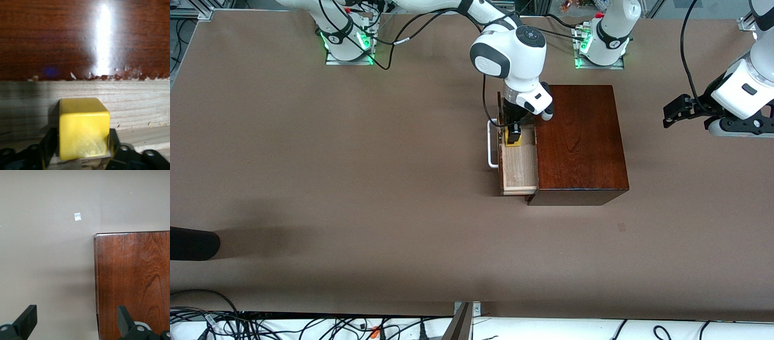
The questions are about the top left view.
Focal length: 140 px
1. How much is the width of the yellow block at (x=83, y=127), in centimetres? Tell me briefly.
5.0 cm, roughly.
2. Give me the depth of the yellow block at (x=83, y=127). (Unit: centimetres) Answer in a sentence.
It's roughly 13.2 cm from the lens.
